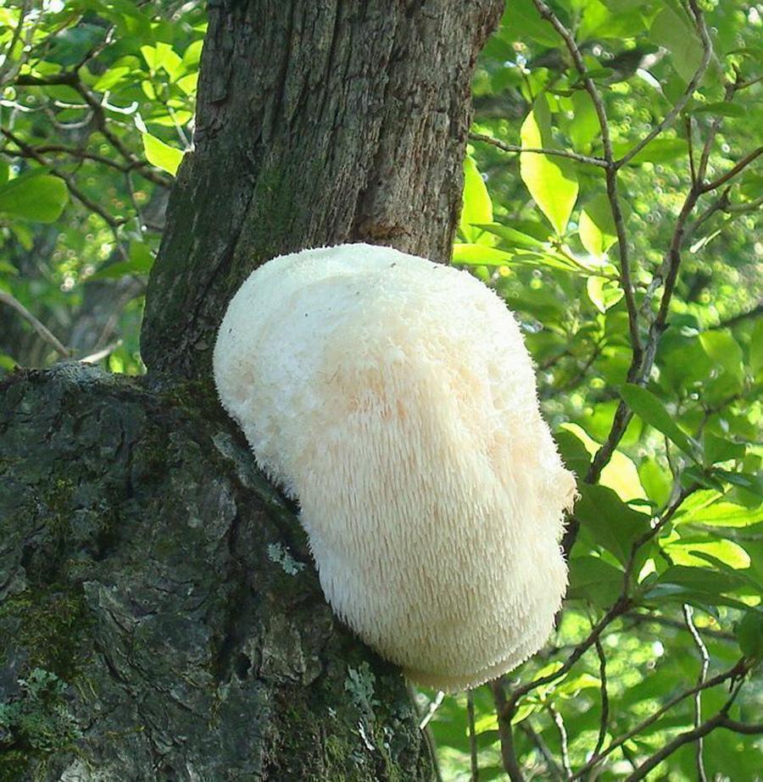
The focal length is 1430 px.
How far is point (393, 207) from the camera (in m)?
0.854
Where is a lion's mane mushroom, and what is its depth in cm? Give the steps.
Pixel: (403, 451)
Edges: (305, 251), (509, 668)
Apparent span = √((509 - 305)² + (668 - 251)²) = 464 px
Real span ≈ 22.5 cm
Depth = focal length · real span / apparent span = 1430 · 22.5 / 464 = 69.3 cm
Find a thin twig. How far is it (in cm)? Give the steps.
Pixel: (537, 151)
Edges: (469, 137), (606, 163)
Apparent span = √((606 - 469)² + (163 - 137)²) = 139 px
Real span ≈ 9.2 cm
Depth = focal length · real span / apparent span = 1430 · 9.2 / 139 = 94.6 cm
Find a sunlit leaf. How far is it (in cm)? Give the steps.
Pixel: (547, 170)
Edges: (533, 104), (562, 233)
Apparent span = √((562 - 533)² + (233 - 104)²) = 132 px
Real span ≈ 9.2 cm
Depth = focal length · real span / apparent span = 1430 · 9.2 / 132 = 99.7 cm
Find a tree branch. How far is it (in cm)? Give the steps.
Pixel: (664, 710)
Edges: (572, 776), (745, 661)
Apparent span = √((745 - 572)² + (776 - 661)²) = 208 px
Real span ≈ 13.0 cm
Depth = focal length · real span / apparent span = 1430 · 13.0 / 208 = 89.4 cm
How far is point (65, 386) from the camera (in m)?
0.762
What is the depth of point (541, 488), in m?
0.716
